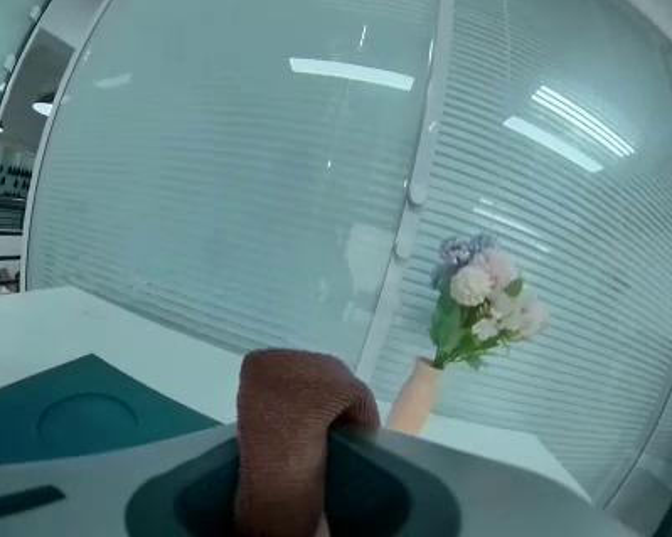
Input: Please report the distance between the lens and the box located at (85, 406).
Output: The box located at (85, 406) sits about 13.4 cm away.
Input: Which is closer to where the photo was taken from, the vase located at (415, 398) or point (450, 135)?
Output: Pretty sure it's the vase located at (415, 398).
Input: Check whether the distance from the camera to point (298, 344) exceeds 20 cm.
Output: Yes.
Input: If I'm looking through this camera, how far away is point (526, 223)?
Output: Maybe 46.4 cm.
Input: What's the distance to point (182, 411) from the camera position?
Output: Somewhere near 18.1 cm.
